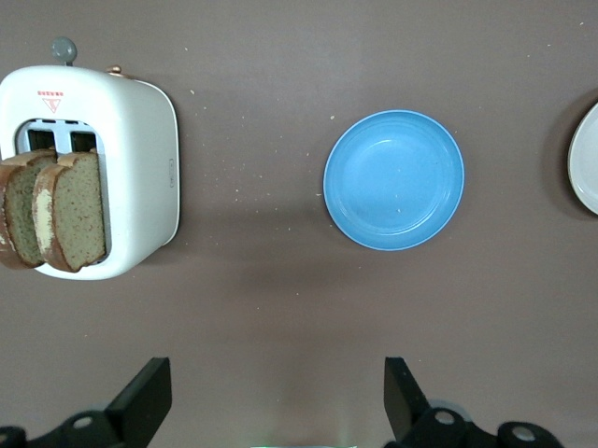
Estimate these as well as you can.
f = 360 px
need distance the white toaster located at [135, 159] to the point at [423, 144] About 37.2 cm apart.
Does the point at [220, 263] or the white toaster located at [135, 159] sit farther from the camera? The more distant is the point at [220, 263].
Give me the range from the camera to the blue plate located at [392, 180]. Looks like 52.3 cm.
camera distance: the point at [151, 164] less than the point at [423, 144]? yes
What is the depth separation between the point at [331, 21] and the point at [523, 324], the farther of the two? 11.8 cm farther.
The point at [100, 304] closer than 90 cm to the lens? yes
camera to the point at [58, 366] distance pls Looks like 60.5 cm.
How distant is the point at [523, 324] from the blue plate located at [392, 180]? ~33.2 cm
